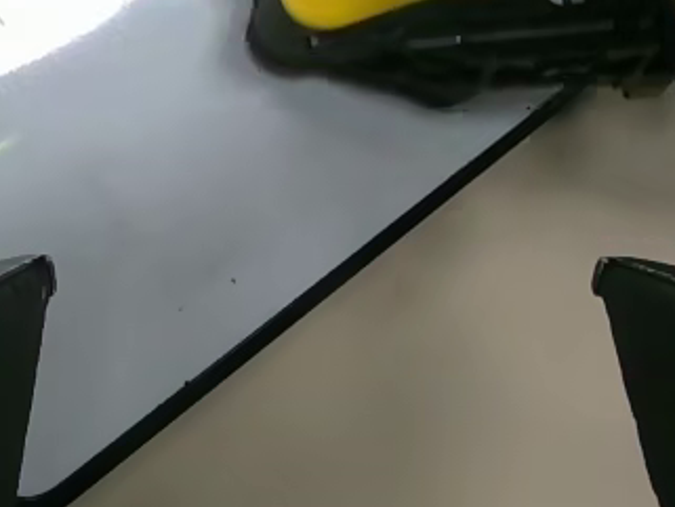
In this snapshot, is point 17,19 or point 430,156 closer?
point 17,19

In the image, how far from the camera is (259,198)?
0.624 feet

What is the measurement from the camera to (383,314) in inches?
8.03

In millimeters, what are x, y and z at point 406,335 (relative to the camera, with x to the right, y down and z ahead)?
(16, 20, 204)

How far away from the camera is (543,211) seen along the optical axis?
0.230m

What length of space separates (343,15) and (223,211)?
51mm

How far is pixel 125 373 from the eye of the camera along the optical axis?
6.70 inches

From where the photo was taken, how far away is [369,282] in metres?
0.206

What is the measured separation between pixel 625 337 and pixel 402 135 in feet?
0.388

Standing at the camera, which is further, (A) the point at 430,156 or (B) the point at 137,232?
(A) the point at 430,156

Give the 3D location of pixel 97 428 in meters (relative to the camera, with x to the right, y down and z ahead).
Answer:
(-0.049, 0.036, 0.167)

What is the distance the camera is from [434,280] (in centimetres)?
21.2

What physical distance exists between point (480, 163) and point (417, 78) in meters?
0.045

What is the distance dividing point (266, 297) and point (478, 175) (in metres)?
0.072

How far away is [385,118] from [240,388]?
0.252 feet

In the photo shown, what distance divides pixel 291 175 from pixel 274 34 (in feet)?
0.109

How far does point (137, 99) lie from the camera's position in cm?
17.5

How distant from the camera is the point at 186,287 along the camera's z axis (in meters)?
0.179

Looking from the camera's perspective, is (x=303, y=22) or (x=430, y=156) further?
(x=430, y=156)

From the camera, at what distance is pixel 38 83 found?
0.534 ft

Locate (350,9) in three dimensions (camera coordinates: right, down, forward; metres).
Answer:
(0.003, -0.054, 0.182)
